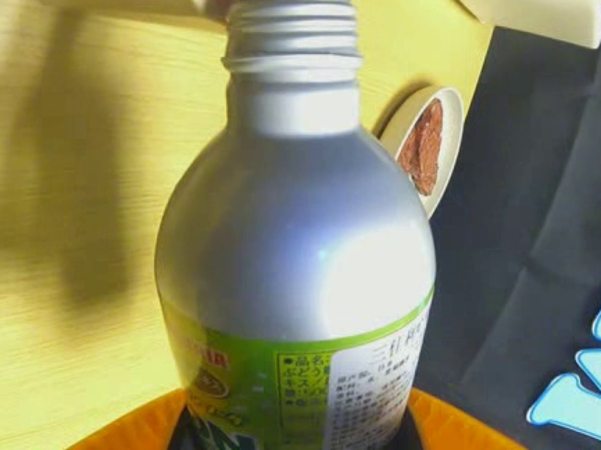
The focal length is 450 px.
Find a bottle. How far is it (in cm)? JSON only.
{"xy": [294, 240], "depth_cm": 7.8}
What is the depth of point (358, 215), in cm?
8.1
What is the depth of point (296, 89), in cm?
8.2
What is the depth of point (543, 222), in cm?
63.4
